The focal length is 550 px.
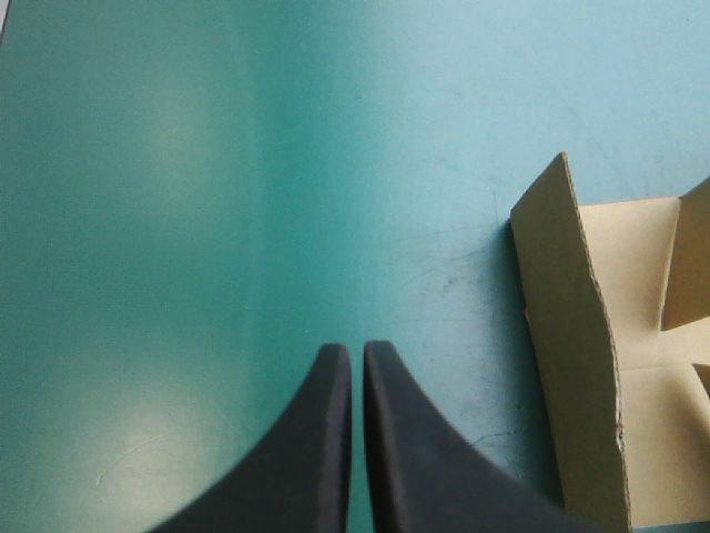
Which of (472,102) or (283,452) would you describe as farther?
(472,102)

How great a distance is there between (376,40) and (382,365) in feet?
0.841

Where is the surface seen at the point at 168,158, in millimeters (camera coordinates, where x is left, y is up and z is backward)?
(98, 44, -297)

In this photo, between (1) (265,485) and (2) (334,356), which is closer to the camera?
(1) (265,485)

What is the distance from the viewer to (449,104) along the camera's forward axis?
12.02 inches

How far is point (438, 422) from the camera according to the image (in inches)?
3.31

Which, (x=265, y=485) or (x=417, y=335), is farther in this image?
(x=417, y=335)

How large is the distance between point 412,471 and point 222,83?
0.278 meters

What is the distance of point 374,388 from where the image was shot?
96 mm

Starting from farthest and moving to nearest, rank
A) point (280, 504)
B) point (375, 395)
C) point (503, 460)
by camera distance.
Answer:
point (503, 460) > point (375, 395) > point (280, 504)

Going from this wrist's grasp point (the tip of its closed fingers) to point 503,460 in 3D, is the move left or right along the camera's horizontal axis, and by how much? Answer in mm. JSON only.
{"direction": "right", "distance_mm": 68}

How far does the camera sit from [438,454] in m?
0.075

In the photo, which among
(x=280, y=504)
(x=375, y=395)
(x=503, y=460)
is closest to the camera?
(x=280, y=504)

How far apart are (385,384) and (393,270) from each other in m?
0.183

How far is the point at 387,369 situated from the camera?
0.102 metres

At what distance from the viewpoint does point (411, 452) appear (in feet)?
0.248

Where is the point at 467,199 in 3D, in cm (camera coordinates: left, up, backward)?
(-6.2, 2.1, -28.9)

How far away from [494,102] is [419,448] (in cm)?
26.1

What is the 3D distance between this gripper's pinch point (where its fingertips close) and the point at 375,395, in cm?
2.7

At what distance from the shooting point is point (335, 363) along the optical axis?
0.104 metres

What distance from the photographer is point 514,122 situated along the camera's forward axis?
302 millimetres

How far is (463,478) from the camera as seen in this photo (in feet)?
0.226

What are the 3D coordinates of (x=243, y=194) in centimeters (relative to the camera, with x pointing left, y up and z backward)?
(5.7, 2.3, -29.0)

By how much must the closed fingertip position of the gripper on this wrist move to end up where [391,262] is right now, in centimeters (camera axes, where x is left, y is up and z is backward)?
(-1.9, 2.0, -15.9)

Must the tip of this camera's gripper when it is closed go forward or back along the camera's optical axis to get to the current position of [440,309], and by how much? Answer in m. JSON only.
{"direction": "forward", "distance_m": 0.152}

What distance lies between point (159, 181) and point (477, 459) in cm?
25.6
